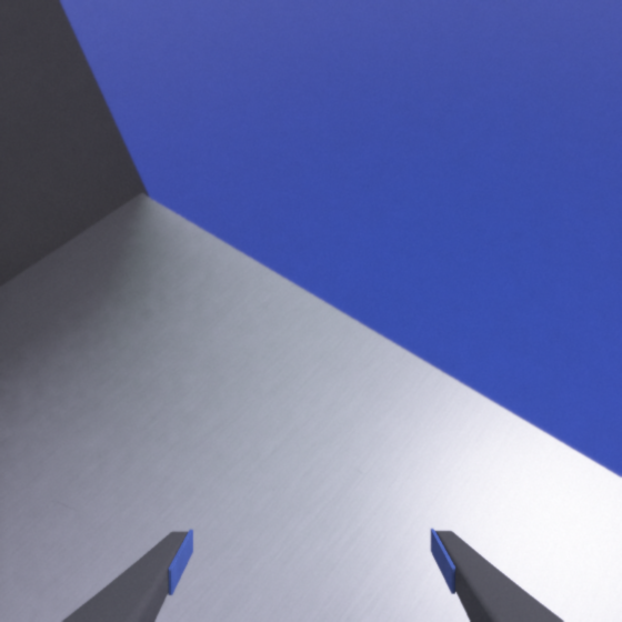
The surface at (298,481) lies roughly 0.396 meters from the fingertips.
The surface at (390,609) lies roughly 0.365 meters from the fingertips.
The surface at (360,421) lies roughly 0.422 meters from the fingertips.
